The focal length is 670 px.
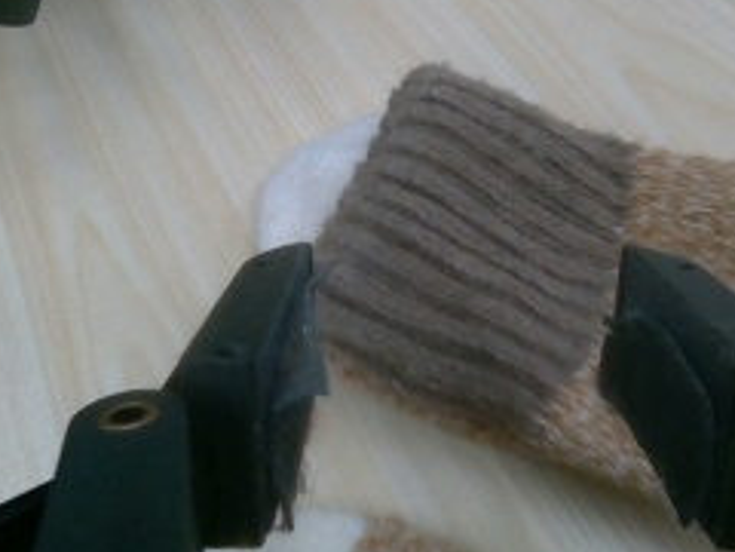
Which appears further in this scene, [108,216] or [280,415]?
[108,216]

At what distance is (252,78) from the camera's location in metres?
0.23

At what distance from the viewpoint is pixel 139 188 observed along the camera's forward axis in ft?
0.70

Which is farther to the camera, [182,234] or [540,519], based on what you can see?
[182,234]

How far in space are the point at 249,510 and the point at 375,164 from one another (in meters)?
0.11

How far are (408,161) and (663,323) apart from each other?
0.306 feet

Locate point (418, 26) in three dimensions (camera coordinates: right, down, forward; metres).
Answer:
(0.018, -0.088, 0.230)

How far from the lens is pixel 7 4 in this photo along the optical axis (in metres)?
0.19

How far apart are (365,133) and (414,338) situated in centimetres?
8.0

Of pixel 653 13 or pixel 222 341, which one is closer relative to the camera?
pixel 222 341

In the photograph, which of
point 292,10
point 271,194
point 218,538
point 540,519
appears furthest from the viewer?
point 292,10

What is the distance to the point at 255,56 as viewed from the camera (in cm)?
23.2

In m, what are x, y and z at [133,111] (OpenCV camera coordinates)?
(-0.079, -0.056, 0.227)

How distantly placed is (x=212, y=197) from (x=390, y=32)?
8.6 cm

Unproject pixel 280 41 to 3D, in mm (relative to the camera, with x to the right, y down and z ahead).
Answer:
(-31, -83, 234)

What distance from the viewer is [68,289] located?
200 mm

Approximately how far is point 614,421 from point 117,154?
0.17 m

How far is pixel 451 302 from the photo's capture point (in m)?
0.16

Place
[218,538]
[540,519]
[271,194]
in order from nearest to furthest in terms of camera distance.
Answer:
1. [218,538]
2. [540,519]
3. [271,194]

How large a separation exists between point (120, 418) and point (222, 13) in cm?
20.8

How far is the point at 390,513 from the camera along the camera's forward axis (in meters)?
0.16

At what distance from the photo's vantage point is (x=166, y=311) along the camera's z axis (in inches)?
7.60

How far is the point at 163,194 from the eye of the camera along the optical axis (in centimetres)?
21.1
